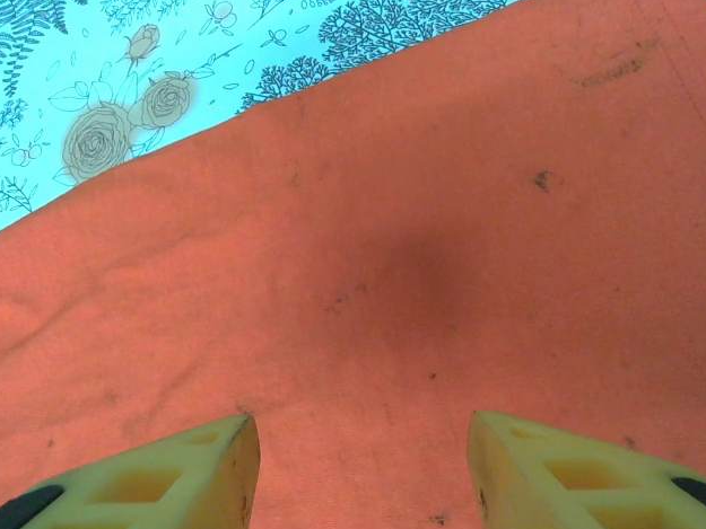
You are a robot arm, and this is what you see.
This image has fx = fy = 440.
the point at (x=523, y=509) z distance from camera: 66mm
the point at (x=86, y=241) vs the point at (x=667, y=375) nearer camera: the point at (x=667, y=375)
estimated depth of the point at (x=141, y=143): 209mm
